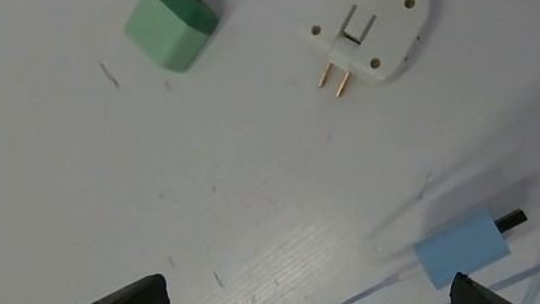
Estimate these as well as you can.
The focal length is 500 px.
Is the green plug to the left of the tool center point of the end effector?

yep

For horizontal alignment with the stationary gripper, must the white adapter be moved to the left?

yep

